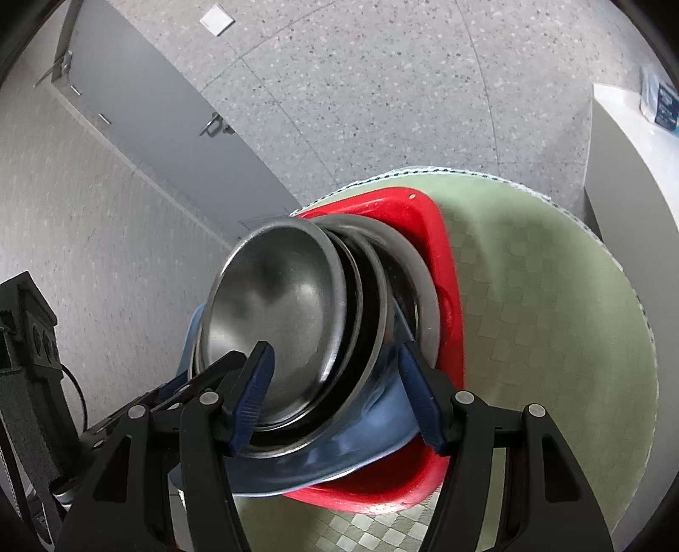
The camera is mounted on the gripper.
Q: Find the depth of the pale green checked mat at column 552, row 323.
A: Depth: 0.149 m.
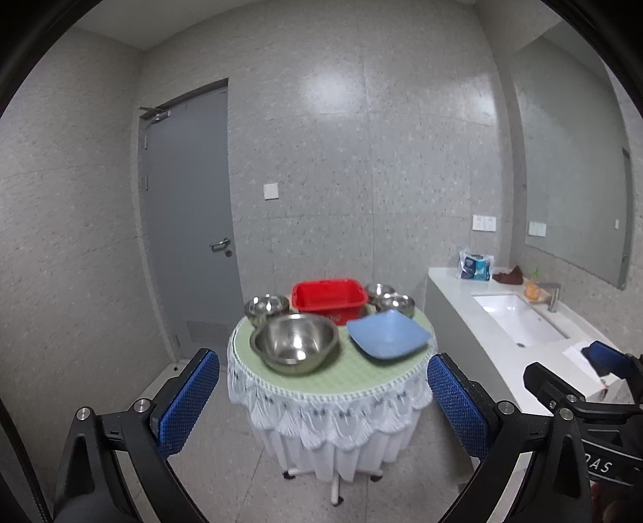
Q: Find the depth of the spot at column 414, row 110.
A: Depth: 1.090 m.
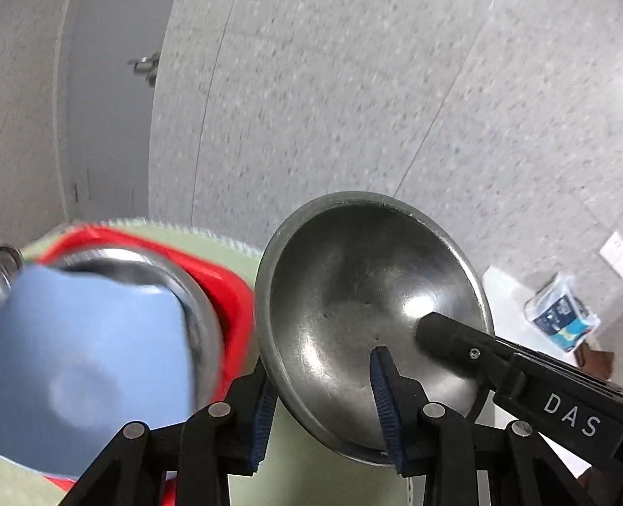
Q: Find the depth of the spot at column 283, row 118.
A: Depth: 0.751 m.
